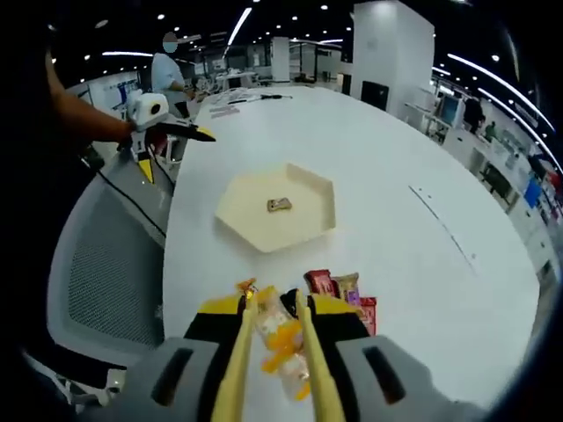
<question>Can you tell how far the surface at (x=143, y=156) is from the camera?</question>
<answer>26 centimetres</answer>
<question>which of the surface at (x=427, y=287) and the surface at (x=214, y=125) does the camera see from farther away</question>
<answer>the surface at (x=214, y=125)</answer>
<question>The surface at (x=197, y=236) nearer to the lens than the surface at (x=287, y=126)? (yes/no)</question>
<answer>yes</answer>
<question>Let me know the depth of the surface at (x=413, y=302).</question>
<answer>20 centimetres</answer>
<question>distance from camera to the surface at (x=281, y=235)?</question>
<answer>30 centimetres</answer>
